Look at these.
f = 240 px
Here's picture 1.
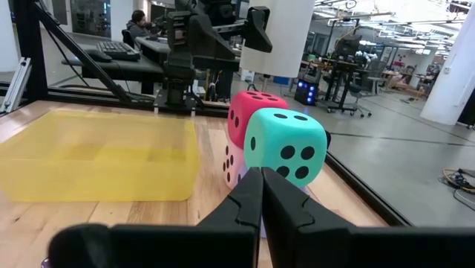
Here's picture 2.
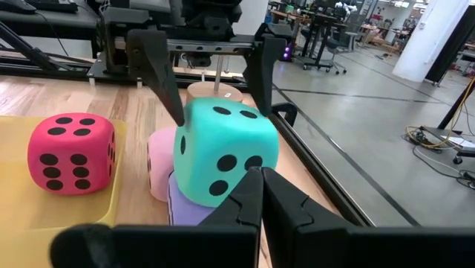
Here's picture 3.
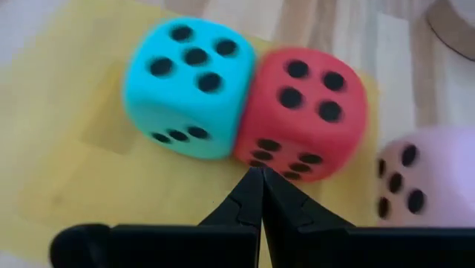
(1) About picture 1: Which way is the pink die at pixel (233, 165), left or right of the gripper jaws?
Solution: Left
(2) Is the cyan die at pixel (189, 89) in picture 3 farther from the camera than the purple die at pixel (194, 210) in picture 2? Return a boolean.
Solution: False
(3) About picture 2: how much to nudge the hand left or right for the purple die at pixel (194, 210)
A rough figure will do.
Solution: Left: 2 inches
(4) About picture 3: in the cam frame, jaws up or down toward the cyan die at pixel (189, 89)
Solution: Up
